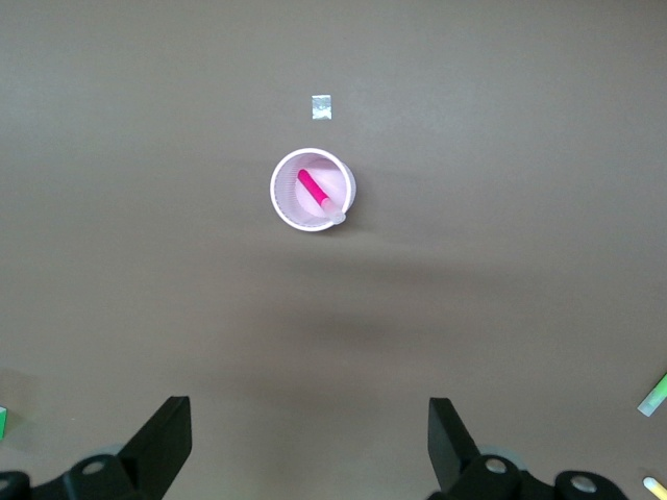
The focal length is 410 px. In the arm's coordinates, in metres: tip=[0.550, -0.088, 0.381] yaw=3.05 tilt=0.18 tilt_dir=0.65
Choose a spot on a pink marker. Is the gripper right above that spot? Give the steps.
Pink marker: at (320, 197)
Going straight down, the gripper lands at: (367, 240)
Gap right in the image: about -0.050 m
Gap up in the image: about 0.063 m
Image right, in the arm's axes = (cos(yaw), sin(yaw)) = (cos(3.05), sin(3.05)) = (-0.996, 0.091)
Image up, in the arm's axes = (-sin(yaw), cos(yaw)) = (-0.091, -0.996)
Move = gap right * image right + gap up * image up = -0.050 * (-0.996, 0.091) + 0.063 * (-0.091, -0.996) = (0.044, -0.067) m
Goal = tip + move = (0.550, -0.088) + (0.044, -0.067) = (0.594, -0.155) m
Length of the move = sqrt(0.044^2 + (-0.067)^2) = 0.080 m
Lined up (within 0.02 m)? 0.080 >= 0.02, so no
